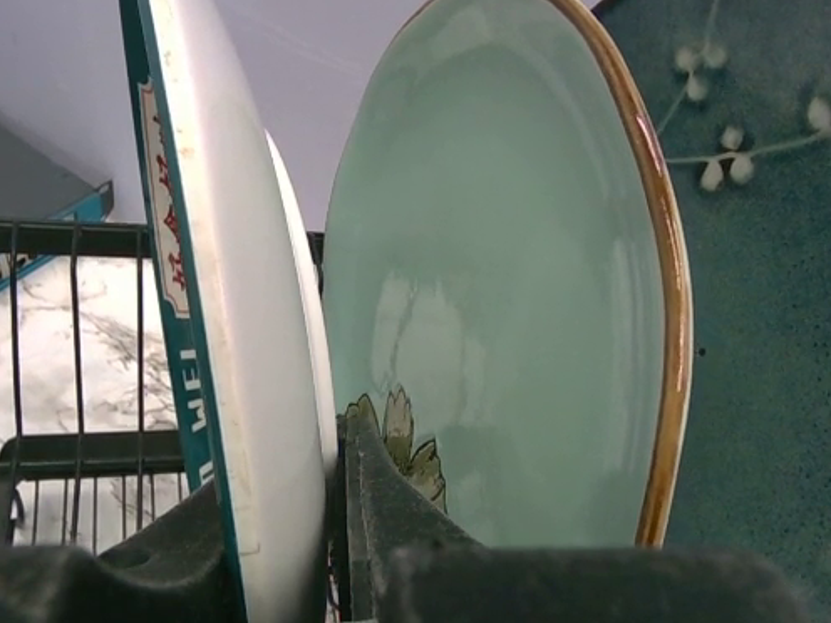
### distance left right from fingers to the dark teal plate at (749, 47)? (Unit: centimetres)
That's 10.5 cm to the right.

### What's the approach distance from the fingertips to the dark teal plate at (749, 47)? (Unit: centimetres)
Around 7.8 cm to go.

